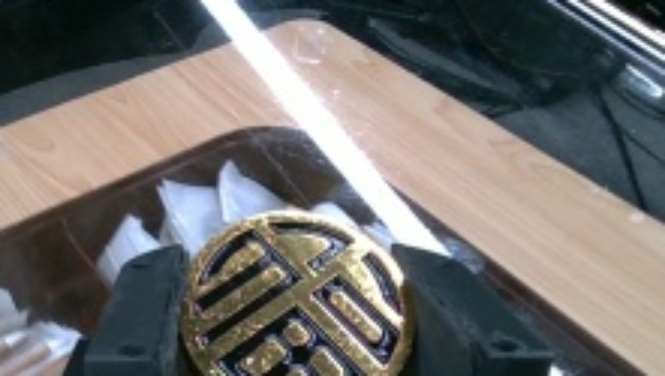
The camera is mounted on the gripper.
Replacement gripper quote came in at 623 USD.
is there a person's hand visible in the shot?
No, there's no hand in view.
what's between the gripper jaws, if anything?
A round gold and black piece with a raised character-like design is between the jaws.
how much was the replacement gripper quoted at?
It was quoted at 623 USD.
Are the camera and the spot at (293, 305) separated by more than 4 cm? True or false?
true
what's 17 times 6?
102
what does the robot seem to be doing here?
It seems to be picking up or placing a round ornament over a box of white packets.
